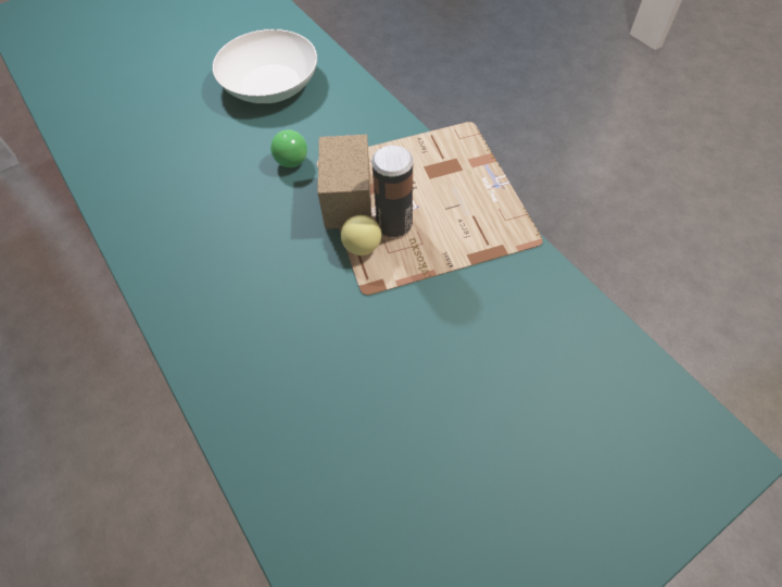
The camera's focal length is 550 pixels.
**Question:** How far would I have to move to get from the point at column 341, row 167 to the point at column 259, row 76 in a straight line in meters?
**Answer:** 0.36 m

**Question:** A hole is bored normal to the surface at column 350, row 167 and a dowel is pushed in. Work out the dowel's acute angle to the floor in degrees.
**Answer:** 90 deg

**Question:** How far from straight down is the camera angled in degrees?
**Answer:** 31 deg

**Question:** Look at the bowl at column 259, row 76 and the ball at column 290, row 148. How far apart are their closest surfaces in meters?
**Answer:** 0.09 m

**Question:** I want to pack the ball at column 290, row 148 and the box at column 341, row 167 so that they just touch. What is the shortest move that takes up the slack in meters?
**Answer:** 0.04 m

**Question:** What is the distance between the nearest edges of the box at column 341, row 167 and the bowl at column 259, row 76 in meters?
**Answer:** 0.16 m

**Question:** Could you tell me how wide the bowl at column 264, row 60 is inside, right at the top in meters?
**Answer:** 0.18 m

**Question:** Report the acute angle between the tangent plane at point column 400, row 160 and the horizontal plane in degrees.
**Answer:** 0 deg

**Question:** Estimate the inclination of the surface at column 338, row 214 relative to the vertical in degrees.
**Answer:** 0 deg

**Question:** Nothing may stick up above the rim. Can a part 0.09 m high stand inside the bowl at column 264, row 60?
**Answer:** no

